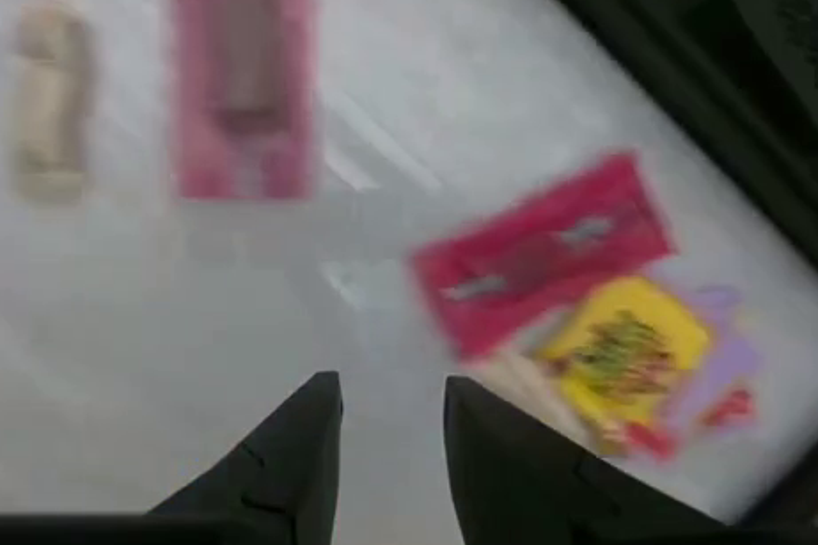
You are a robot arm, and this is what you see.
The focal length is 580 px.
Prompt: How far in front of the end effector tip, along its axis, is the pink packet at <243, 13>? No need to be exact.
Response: 16 centimeters

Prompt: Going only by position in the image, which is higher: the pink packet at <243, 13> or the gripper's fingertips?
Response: the pink packet at <243, 13>

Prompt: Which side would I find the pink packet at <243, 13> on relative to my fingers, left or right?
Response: left

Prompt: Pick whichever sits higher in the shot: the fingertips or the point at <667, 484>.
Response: the fingertips

